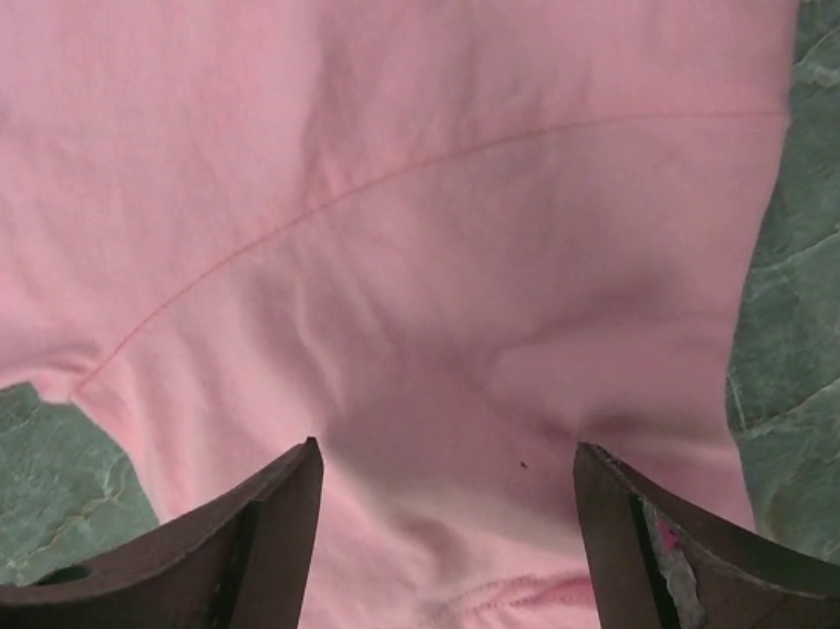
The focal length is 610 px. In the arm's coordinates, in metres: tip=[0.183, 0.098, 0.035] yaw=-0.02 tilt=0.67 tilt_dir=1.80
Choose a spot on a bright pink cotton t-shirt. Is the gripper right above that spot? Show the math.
Bright pink cotton t-shirt: pixel (438, 238)
Spot straight below the gripper: (461, 432)
Error right in the picture ≈ -0.006 m
Error up in the picture ≈ 0.052 m
Picture right, in the arm's axes = (cos(yaw), sin(yaw)) = (cos(-0.02), sin(-0.02)) = (1.000, -0.020)
Picture up, in the arm's axes = (-sin(yaw), cos(yaw)) = (0.020, 1.000)
Move = error right · picture right + error up · picture up = -0.006 · (1.000, -0.020) + 0.052 · (0.020, 1.000) = (-0.005, 0.052) m
Goal = tip + move = (0.183, 0.098) + (-0.005, 0.052) = (0.178, 0.150) m
Distance to move = √((-0.005)² + 0.052²) = 0.052 m
Lined up (within 0.02 m)? 0.052 ≥ 0.02, so no
